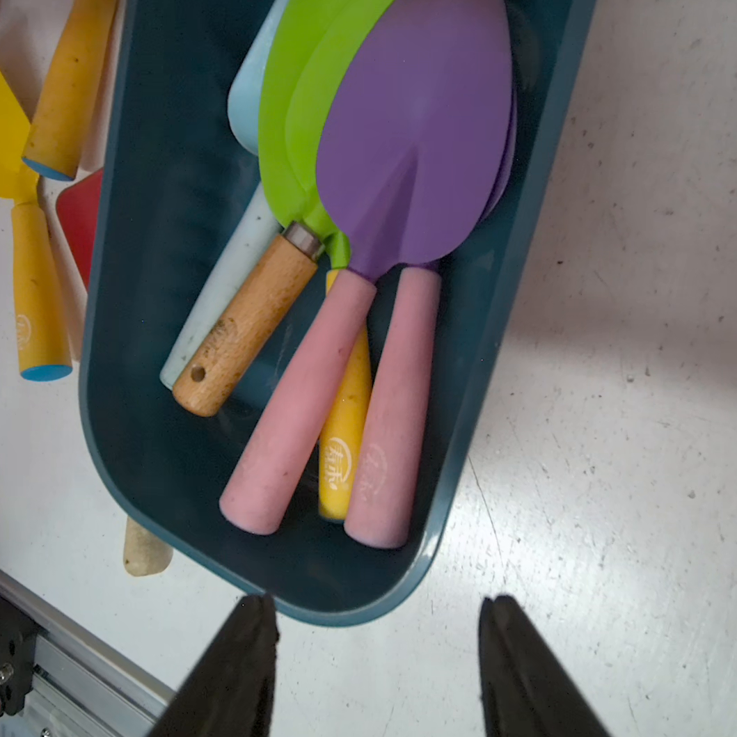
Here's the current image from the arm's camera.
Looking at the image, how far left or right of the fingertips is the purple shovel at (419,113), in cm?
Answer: Around 1.1cm to the right.
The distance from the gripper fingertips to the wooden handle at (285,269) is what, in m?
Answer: About 0.140m.
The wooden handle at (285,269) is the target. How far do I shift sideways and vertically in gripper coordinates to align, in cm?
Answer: Move 4.4cm to the left and 3.1cm up.
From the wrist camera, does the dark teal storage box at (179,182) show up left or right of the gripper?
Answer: Should be left.
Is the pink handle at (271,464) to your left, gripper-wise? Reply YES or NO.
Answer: YES
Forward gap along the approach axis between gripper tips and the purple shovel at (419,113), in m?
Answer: That'd be 0.129m.
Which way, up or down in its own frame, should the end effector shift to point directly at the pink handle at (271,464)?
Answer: It's down in the gripper's frame.
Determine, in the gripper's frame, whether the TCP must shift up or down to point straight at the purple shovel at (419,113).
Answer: Move up.
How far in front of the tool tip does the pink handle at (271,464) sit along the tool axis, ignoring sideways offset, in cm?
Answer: 8.2cm or so.
